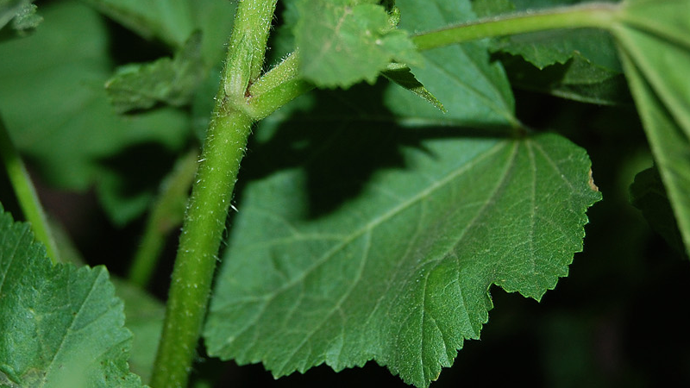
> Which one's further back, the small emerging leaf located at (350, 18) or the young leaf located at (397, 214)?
The young leaf is farther.
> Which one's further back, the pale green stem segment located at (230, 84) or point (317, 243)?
Point (317, 243) is farther.
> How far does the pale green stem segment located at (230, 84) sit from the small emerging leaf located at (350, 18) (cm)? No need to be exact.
roughly 4 cm
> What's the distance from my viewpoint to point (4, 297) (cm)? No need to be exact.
The depth is 28 cm.
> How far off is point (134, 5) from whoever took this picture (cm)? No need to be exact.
It's 40 cm away.
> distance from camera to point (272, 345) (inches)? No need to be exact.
It's roughly 12 in from the lens.
